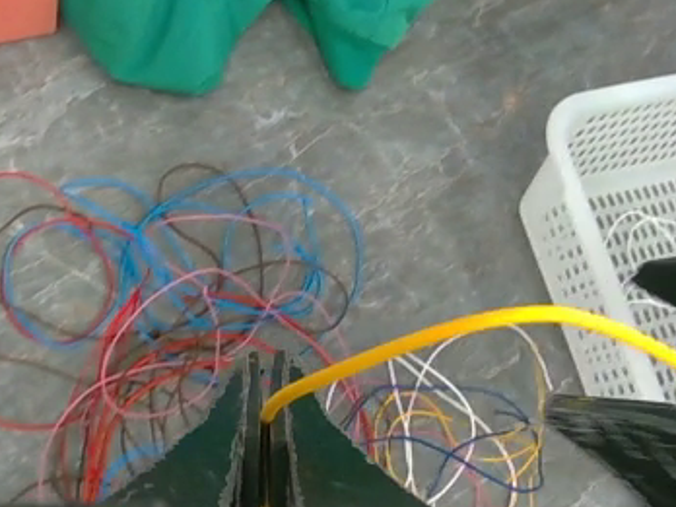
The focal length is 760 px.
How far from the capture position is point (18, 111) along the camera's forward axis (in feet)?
1.58

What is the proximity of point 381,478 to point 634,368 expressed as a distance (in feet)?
1.36

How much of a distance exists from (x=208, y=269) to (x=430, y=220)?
0.563ft

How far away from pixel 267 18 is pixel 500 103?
0.20m

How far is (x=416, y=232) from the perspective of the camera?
0.56 m

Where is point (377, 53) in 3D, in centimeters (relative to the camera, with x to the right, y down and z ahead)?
(2.8, -14.3, 55.5)

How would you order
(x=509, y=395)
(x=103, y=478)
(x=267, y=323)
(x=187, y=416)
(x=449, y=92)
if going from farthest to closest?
1. (x=449, y=92)
2. (x=509, y=395)
3. (x=267, y=323)
4. (x=187, y=416)
5. (x=103, y=478)

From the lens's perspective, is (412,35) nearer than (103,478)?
No

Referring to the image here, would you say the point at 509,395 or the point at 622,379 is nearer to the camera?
the point at 622,379

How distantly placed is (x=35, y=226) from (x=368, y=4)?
26.9 cm

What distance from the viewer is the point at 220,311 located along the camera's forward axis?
48.7 cm

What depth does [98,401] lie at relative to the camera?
443 mm

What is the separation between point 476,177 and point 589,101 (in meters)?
0.11

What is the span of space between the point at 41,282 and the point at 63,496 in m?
0.13

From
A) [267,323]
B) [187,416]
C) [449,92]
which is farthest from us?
[449,92]

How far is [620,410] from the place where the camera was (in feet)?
0.85

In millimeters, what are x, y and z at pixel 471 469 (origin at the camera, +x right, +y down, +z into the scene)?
(89, 146, 518)

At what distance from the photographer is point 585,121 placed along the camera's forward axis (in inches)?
20.57

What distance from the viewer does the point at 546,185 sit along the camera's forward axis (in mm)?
537

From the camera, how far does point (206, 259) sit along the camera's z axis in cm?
49.7

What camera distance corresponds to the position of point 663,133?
602mm

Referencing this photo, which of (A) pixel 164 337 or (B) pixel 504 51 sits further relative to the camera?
(B) pixel 504 51

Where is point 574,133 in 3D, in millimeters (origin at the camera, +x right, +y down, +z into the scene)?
(156, -80, 524)
